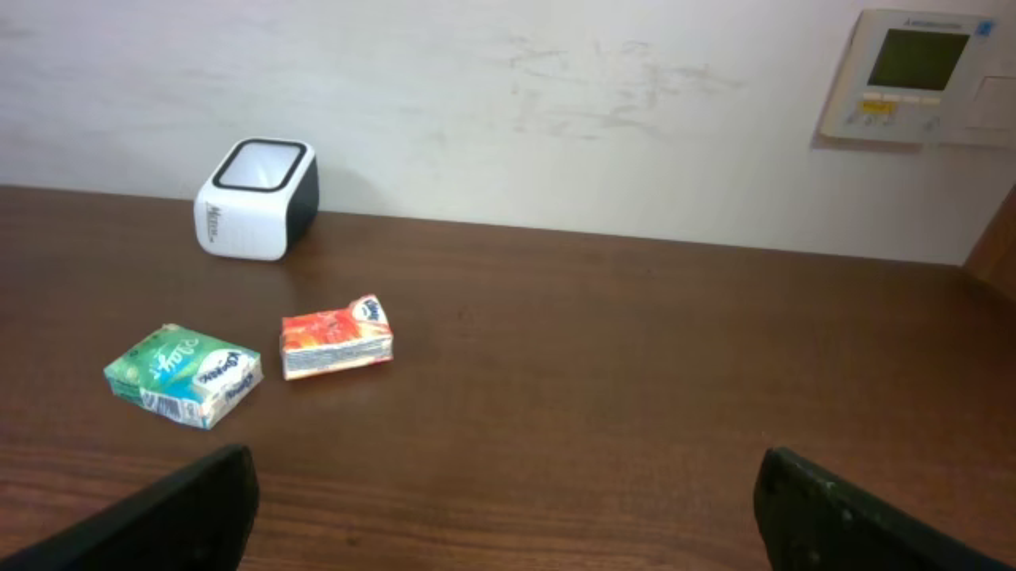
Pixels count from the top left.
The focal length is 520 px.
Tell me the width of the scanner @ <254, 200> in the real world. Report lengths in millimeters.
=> 116 millimeters.
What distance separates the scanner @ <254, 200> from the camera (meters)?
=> 0.484 meters.
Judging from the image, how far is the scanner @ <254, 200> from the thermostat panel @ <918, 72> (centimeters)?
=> 67.8 centimeters.
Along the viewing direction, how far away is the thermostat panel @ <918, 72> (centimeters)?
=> 52.6 centimeters.
